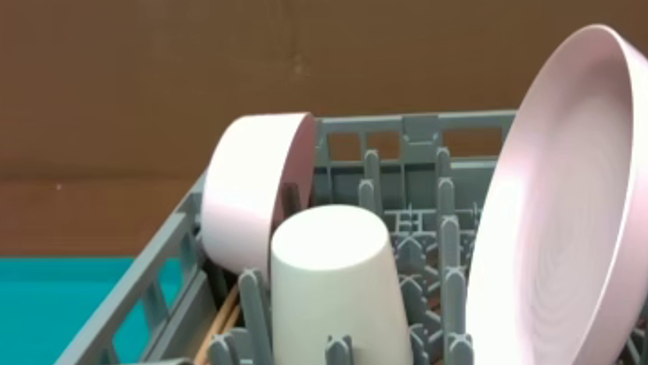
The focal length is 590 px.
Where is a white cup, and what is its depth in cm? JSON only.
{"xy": [338, 299], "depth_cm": 26.5}
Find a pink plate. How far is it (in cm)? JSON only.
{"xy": [571, 233], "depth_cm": 29.2}
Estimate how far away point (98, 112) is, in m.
0.653
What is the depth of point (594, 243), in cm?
26.4
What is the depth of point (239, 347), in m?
0.341
